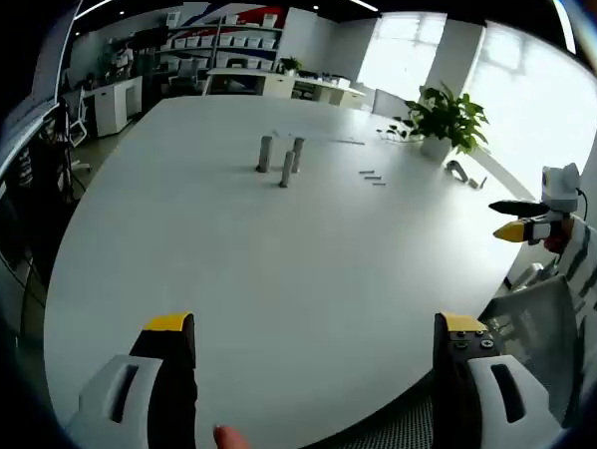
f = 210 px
Depth reading at point x=260, y=229?
A) 518 mm
B) 279 mm
B) 279 mm

delta depth point x=468, y=186 vs point x=247, y=253?
A) 421 mm
B) 802 mm
A) 421 mm

Point x=145, y=137 is how far from the camera?
A) 245 mm
B) 434 mm
C) 769 mm
B) 434 mm

Does point x=352, y=223 lie farther from the camera than point x=330, y=319?
A) No
B) Yes
B) Yes

